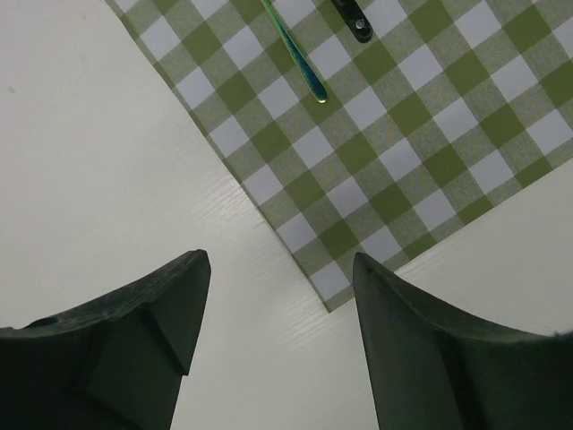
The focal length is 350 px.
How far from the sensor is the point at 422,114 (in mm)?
267

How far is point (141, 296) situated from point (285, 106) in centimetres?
21.9

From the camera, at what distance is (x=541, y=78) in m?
0.254

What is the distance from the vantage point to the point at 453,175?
270 mm

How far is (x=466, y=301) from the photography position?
280 mm

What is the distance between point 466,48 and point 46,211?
0.374 meters

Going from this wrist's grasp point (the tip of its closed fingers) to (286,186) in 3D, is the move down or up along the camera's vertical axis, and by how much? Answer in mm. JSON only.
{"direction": "up", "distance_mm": 42}

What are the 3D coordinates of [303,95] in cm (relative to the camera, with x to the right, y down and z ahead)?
(1.1, -9.6, 27.5)

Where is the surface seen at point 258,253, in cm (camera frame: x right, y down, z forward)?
(-2.7, 2.9, 29.5)

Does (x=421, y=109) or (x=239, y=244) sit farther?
(x=239, y=244)

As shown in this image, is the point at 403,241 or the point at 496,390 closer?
the point at 496,390

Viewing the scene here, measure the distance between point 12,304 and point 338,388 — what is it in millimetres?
313

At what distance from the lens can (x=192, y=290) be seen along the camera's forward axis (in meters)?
0.123

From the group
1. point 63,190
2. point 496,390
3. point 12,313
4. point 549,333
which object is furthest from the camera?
point 12,313

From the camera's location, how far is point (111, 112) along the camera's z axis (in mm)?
294

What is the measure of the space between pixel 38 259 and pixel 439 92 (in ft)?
1.226

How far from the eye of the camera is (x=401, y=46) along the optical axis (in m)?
0.262

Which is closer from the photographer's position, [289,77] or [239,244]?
[289,77]

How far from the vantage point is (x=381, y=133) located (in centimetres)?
27.2

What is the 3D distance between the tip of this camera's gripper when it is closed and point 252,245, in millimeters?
148

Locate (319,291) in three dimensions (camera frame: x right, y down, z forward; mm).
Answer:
(24, 61, 293)

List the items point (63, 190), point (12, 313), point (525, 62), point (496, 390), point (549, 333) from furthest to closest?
point (12, 313) > point (63, 190) > point (549, 333) > point (525, 62) > point (496, 390)

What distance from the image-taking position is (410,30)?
260mm

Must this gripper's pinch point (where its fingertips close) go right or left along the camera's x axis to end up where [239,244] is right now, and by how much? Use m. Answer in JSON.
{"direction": "left", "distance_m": 0.038}

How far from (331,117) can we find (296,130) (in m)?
0.029

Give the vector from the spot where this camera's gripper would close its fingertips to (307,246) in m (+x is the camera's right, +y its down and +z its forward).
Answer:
(0.019, 0.007, 0.140)

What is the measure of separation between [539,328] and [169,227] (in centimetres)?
31.4
